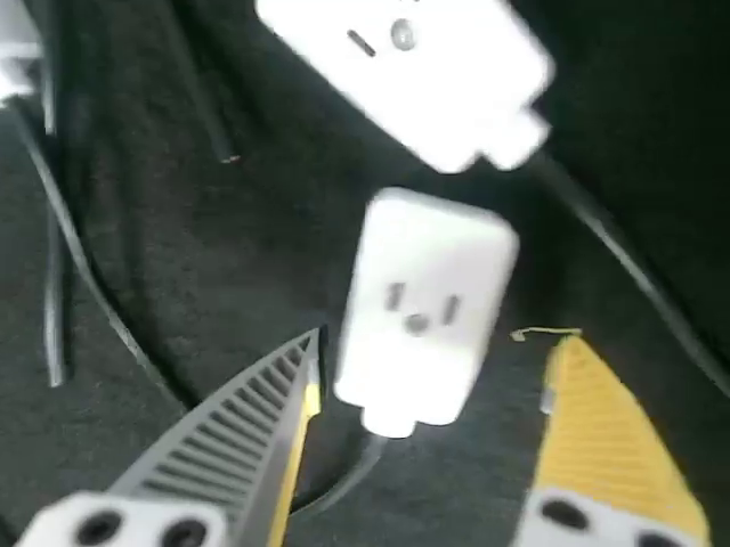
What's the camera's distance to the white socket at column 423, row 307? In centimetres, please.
roughly 12.5 cm

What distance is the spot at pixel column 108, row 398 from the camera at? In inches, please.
roughly 7.6 in

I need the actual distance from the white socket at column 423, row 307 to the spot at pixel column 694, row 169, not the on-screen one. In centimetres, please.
roughly 7.1 cm

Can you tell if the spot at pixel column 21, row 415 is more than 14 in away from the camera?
no

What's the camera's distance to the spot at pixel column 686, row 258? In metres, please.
roughly 0.128 m

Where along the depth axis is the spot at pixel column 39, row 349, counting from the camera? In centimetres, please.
roughly 19.8 cm

